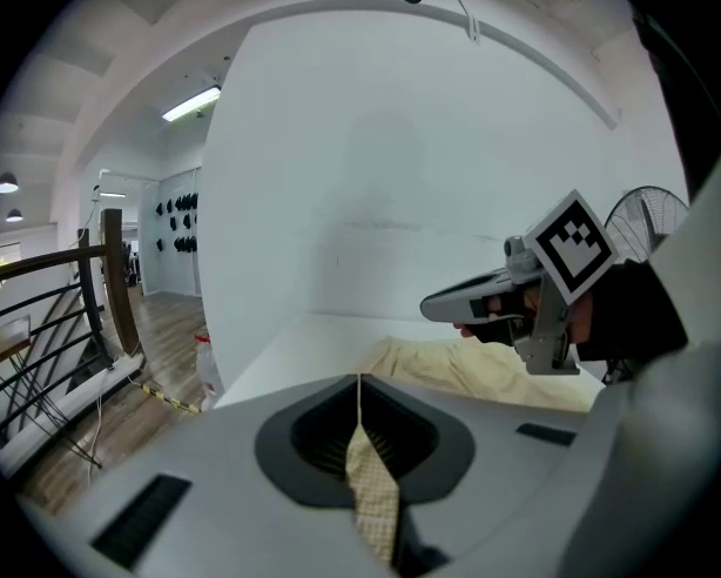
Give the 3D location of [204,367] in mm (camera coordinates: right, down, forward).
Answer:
(-906, 454, 775)

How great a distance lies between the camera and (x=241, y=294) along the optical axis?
536mm

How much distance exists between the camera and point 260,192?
17.58 inches

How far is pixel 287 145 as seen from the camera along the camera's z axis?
40.6 centimetres

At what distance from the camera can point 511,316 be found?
138mm

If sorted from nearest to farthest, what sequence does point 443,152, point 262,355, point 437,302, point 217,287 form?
point 437,302, point 262,355, point 443,152, point 217,287

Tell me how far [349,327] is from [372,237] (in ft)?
0.837

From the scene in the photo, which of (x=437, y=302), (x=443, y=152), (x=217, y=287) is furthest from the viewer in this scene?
(x=217, y=287)

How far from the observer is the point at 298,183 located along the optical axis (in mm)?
442

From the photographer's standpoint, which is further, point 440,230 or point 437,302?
point 440,230

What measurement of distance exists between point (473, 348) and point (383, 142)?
58.6 cm

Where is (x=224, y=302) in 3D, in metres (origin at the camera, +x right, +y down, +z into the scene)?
(-0.492, 0.048, 0.546)

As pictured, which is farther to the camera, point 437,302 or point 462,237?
point 462,237

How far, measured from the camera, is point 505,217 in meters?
0.452

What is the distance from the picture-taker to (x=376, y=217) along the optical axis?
0.468 metres

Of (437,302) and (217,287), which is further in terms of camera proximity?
(217,287)

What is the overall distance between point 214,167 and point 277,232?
0.342m

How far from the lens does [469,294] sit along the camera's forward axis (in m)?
0.155

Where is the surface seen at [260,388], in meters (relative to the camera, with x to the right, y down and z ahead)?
(-0.162, 0.160, 0.239)

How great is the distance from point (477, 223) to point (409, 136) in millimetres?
321

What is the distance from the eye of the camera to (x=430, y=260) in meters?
0.498

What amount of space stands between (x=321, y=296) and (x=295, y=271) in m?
0.109

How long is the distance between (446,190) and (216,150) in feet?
2.447
